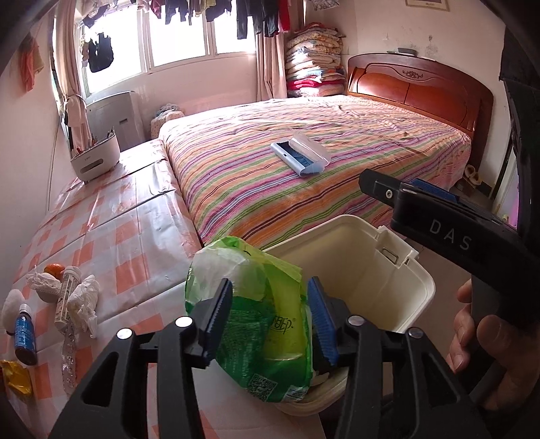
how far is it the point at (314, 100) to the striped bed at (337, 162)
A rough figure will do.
1314 mm
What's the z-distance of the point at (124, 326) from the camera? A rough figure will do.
172 mm
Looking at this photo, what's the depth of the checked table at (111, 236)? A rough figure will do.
296 mm
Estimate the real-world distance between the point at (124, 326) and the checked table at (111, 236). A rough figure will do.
199 mm
